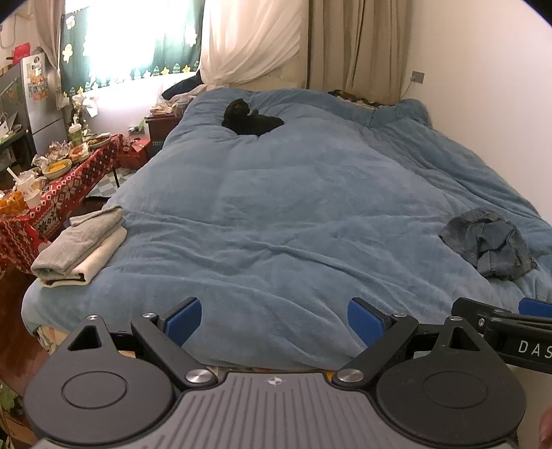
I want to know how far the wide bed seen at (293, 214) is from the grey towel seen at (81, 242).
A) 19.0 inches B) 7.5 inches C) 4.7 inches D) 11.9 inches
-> A) 19.0 inches
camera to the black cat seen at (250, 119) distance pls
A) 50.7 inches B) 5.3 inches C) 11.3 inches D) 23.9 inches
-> A) 50.7 inches
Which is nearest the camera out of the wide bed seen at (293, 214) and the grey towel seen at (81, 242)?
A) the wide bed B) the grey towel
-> B) the grey towel
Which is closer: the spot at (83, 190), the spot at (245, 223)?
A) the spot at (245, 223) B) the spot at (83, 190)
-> A) the spot at (245, 223)
